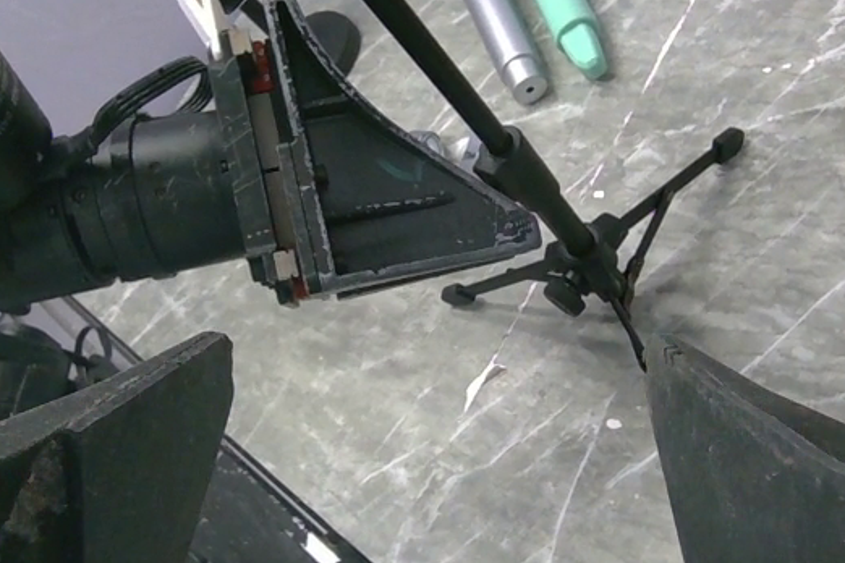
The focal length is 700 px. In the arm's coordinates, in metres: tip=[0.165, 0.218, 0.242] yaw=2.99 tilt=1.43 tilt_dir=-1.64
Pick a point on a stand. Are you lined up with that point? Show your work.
Stand: at (578, 270)
Going straight down, the gripper lands at: (700, 523)
Gap right in the image ≈ -0.025 m
Gap up in the image ≈ 0.110 m
Image right, in the arm's axes = (cos(yaw), sin(yaw)) = (cos(2.99), sin(2.99)) = (-0.989, 0.151)
Image up, in the arm's axes = (-sin(yaw), cos(yaw)) = (-0.151, -0.989)
Move = gap right * image right + gap up * image up = -0.025 * (-0.989, 0.151) + 0.110 * (-0.151, -0.989) = (0.008, -0.113) m
Target = tip + move = (0.165, 0.218) + (0.008, -0.113) = (0.173, 0.105) m
Distance to move = sqrt(0.008^2 + (-0.113)^2) = 0.113 m
Lined up (within 0.02 m)? 0.113 >= 0.02, so no
